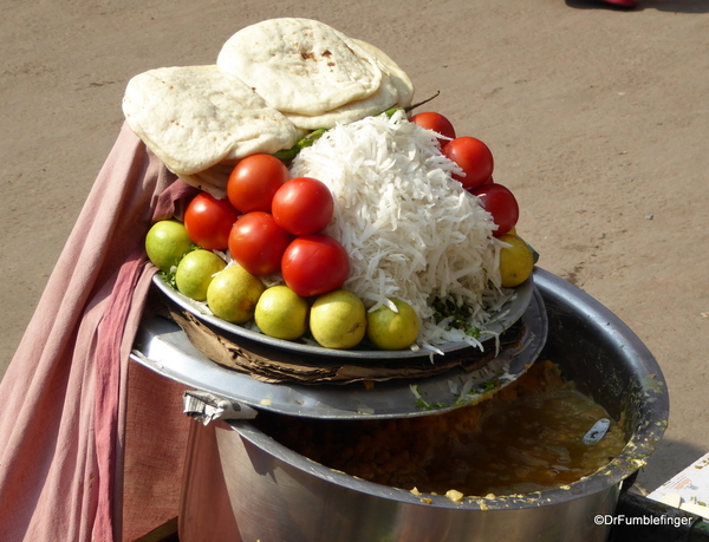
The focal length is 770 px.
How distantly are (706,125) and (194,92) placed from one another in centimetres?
519

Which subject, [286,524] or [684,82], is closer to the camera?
[286,524]

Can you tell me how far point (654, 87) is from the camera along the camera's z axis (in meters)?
6.75

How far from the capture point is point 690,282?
4508mm

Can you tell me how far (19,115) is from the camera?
553 cm

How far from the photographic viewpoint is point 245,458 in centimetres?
198

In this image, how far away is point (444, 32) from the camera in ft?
24.3

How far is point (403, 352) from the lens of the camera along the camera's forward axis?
6.43ft

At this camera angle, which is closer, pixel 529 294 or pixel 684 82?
pixel 529 294

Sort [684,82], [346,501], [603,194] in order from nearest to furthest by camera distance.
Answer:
1. [346,501]
2. [603,194]
3. [684,82]

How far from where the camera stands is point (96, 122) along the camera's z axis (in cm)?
558

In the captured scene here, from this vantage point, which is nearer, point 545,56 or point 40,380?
point 40,380

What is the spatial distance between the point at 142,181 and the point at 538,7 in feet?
22.8

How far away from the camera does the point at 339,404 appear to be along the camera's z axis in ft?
6.35

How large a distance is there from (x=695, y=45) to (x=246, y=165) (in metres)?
6.85

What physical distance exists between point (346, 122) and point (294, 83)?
210 millimetres

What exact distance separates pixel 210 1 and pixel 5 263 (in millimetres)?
4109

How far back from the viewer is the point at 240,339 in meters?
2.02

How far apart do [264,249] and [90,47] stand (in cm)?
524

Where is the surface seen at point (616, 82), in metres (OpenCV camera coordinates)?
(2.32, -1.68, 6.84)

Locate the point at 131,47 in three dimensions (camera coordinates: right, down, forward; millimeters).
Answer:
(-1870, -1875, 6480)

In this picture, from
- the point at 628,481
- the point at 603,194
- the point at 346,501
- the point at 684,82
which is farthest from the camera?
the point at 684,82

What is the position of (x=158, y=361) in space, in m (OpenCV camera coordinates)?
(-0.52, 0.24, 2.05)
